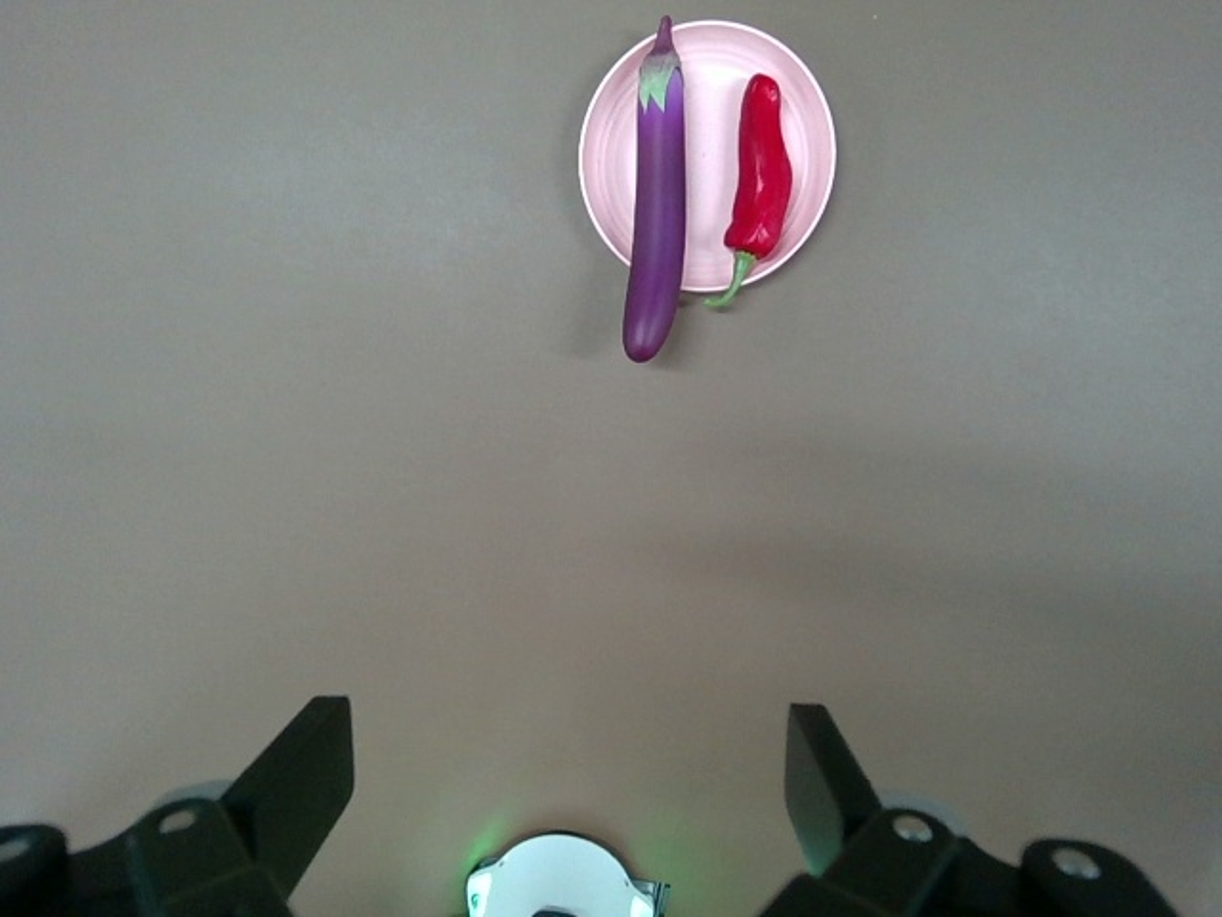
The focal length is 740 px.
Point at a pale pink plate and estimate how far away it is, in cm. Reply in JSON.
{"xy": [707, 142], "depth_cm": 58.5}
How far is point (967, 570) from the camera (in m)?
0.65
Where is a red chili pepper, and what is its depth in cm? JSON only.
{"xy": [760, 186], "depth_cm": 55.2}
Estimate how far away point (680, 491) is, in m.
0.65
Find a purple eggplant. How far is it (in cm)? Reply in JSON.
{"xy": [655, 209], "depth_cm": 54.5}
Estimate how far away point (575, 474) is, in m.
0.65
